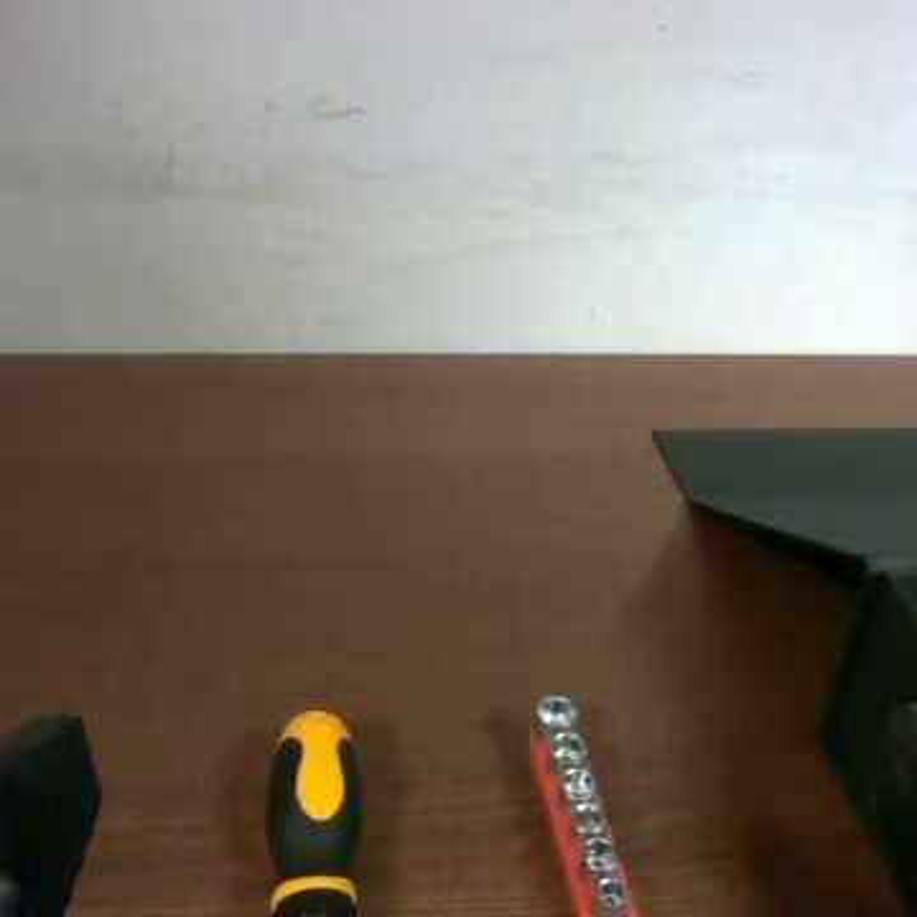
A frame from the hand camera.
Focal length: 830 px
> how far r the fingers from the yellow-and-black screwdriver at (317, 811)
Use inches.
7.2 inches
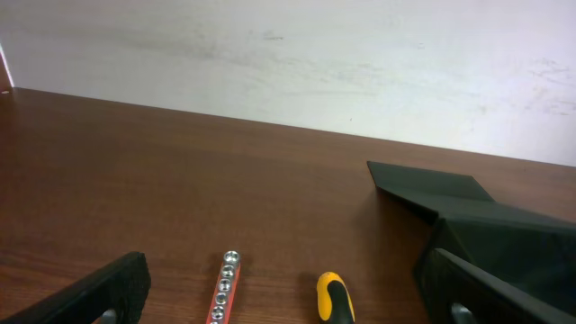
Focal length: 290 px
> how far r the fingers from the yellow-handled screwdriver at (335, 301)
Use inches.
6.8 inches
